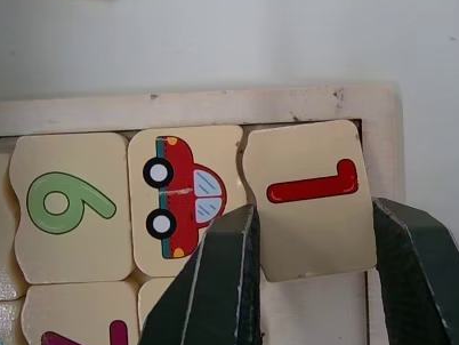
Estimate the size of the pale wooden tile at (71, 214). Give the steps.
Physical span ≈ 3.6 cm
Opposite edges: (67, 135), (75, 281)
Span in the image = sqrt((75 - 67)^2 + (281 - 135)^2) = 146 px
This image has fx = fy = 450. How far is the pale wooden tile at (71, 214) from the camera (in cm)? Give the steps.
Depth = focal length * physical span / span in the image = 450 * 3.6 / 146 = 11.1 cm
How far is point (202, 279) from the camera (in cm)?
7.2
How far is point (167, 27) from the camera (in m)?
0.112
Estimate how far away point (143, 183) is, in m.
0.109
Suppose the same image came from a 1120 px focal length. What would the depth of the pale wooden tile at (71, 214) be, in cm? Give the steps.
Depth = focal length * physical span / span in the image = 1120 * 3.6 / 146 = 27.6 cm
